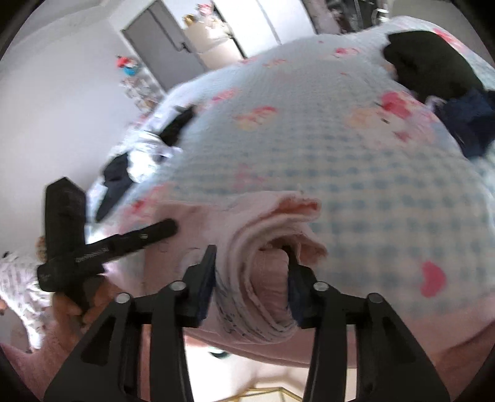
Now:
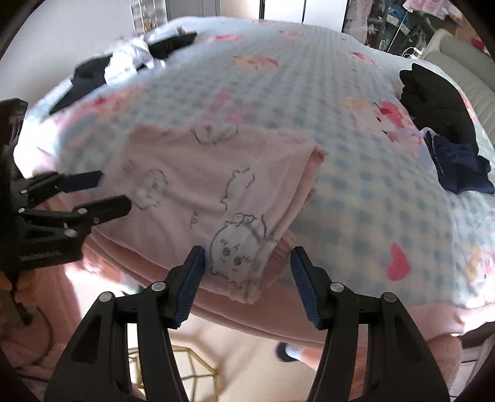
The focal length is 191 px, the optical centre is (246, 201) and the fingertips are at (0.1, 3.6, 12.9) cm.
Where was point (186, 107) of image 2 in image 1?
[214, 195]
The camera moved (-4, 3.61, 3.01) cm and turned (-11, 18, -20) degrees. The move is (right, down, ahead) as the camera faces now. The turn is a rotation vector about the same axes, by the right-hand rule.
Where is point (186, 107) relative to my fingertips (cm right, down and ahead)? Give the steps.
Same point in image 1: (214, 195)
Lens distortion: too large to triangulate
Depth by eye ≈ 23.1 cm
Right of the camera ≈ -8.3 cm
Down from the camera ≈ -13.1 cm
Offset = (right, down, depth) - fingertips = (-8.3, -13.1, 23.1) - (0.1, 3.6, 12.9) = (-8.4, -16.7, 10.2) cm
Between the fingers? no
